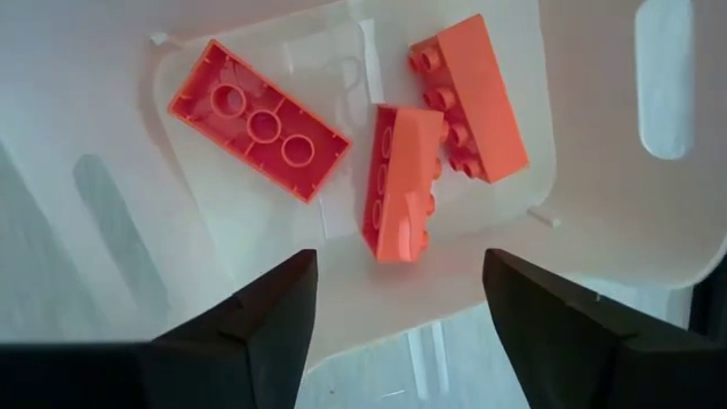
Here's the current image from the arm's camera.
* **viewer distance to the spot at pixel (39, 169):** 16.0 cm
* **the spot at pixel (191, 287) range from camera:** 18.6 cm
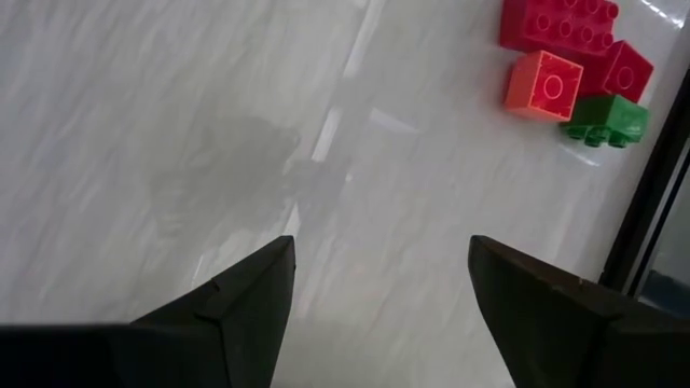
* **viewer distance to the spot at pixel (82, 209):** 16.0 cm
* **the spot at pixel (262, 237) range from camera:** 18.7 cm
